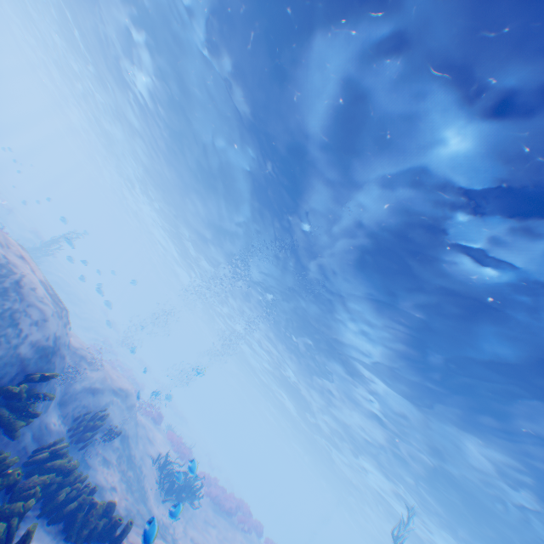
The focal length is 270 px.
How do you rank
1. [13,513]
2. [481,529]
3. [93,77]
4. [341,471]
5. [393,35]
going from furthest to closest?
[341,471], [93,77], [481,529], [393,35], [13,513]

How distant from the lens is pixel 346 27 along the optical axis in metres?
7.31

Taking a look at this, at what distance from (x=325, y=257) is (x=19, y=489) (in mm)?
12100

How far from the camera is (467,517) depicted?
55.4 ft

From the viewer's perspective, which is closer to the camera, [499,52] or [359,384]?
[499,52]

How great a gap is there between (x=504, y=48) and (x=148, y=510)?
1568 cm

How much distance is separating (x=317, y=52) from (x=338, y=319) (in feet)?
40.2

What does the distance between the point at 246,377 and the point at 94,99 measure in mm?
49345

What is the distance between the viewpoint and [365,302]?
12992 millimetres

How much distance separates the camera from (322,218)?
39.7ft

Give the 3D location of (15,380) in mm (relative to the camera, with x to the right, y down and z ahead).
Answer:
(-5131, 2170, 5445)

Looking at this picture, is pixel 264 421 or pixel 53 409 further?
pixel 264 421

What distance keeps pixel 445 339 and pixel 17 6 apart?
2204 inches

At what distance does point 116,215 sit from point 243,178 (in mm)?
72509

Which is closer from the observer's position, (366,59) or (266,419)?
(366,59)

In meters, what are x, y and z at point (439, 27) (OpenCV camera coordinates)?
(3.65, -5.34, 5.95)

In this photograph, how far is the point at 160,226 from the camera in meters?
39.2

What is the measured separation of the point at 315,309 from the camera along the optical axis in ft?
56.4

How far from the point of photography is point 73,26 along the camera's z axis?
73.9 ft

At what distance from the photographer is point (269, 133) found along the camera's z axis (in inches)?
464

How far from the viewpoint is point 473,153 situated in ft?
22.0

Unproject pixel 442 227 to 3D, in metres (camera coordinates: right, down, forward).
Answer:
(5.17, -1.35, 8.26)

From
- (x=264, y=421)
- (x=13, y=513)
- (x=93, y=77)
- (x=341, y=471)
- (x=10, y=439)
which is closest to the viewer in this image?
(x=13, y=513)
